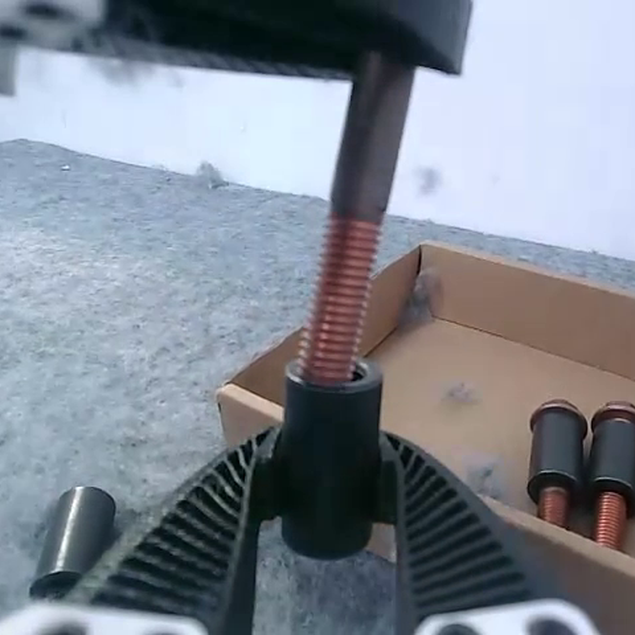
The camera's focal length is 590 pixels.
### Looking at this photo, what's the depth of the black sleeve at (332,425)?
The camera is 11 cm from the black sleeve at (332,425).

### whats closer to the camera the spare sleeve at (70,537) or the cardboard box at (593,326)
Should be the spare sleeve.

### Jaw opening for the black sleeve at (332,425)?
The black sleeve at (332,425): about 2 cm.

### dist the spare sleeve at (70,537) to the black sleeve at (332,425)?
12 cm or so.

